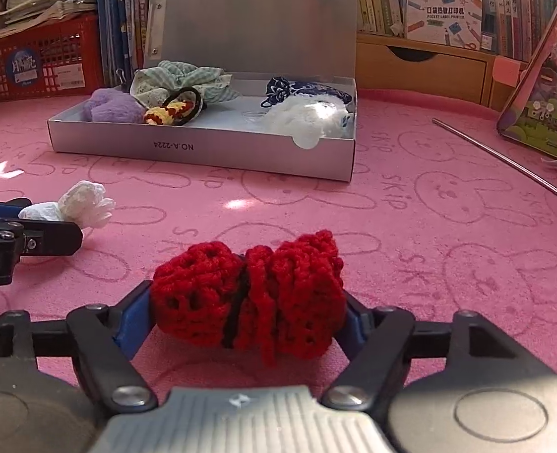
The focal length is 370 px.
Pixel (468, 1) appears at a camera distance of 40.3 centimeters.
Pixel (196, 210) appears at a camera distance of 24.4 centimeters.
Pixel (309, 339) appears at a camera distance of 11.6 centimeters.
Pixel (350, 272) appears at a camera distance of 20.0 centimeters.
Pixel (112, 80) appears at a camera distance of 54.0 centimeters.
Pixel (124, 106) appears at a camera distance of 34.6 centimeters.
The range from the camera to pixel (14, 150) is 33.6 centimeters.
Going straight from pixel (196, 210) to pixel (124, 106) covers 18.4 centimeters.
